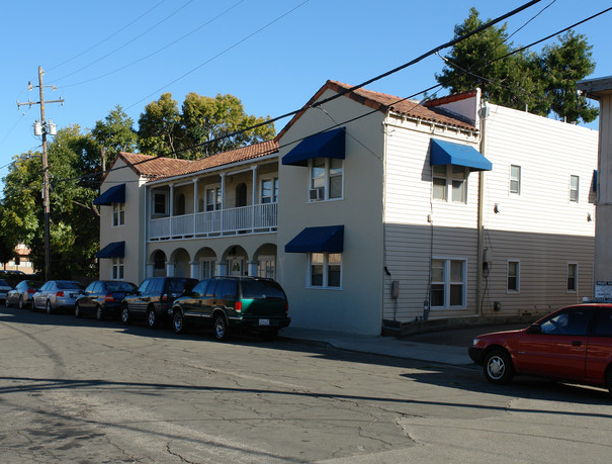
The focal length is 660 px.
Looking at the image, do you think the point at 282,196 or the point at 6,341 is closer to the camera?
the point at 6,341

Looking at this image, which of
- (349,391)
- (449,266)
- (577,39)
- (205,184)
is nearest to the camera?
(349,391)

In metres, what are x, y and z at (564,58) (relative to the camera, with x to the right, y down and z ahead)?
(15.96, -10.72, 40.58)

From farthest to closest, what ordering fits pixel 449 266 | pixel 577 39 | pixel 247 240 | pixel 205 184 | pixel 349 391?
1. pixel 577 39
2. pixel 205 184
3. pixel 247 240
4. pixel 449 266
5. pixel 349 391

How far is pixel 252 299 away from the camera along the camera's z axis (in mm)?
18213

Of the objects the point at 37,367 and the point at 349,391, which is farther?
the point at 37,367

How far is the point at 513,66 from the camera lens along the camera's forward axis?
125ft

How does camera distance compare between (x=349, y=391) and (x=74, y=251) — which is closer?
(x=349, y=391)

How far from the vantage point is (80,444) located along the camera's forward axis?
22.8ft

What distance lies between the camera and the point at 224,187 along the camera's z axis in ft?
89.5

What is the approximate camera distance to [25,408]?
345 inches

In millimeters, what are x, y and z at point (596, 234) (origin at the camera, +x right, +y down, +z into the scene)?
(6749, 47, 15273)

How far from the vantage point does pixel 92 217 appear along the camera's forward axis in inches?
1851

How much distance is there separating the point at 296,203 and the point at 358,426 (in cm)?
1533

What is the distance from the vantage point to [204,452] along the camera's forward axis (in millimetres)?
6676

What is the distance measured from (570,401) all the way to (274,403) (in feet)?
15.2

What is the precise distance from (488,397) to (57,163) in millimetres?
38243

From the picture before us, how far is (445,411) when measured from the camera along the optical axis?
9.07 meters

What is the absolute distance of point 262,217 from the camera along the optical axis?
25231mm

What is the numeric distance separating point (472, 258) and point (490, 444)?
1531 centimetres

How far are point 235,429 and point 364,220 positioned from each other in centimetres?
1293

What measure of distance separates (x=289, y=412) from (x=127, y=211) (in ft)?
93.5

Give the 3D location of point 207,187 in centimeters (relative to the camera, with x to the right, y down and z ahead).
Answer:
(-475, -215, 3206)
